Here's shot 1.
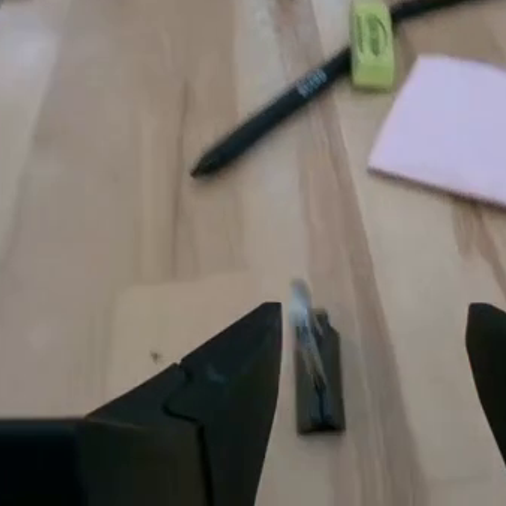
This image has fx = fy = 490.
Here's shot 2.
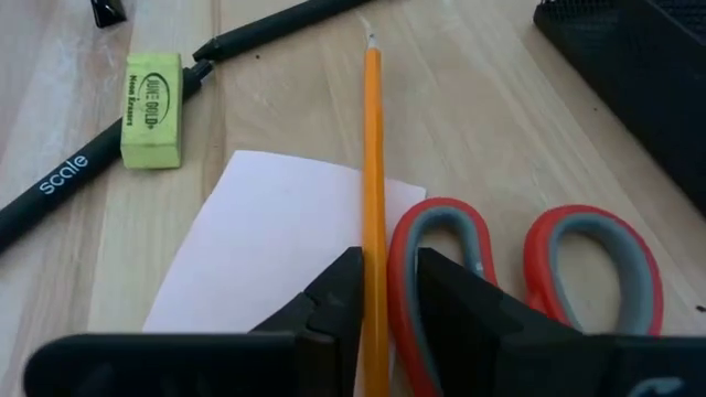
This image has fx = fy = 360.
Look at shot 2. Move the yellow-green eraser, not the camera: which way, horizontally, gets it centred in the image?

Right.

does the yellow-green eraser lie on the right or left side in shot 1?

Right.

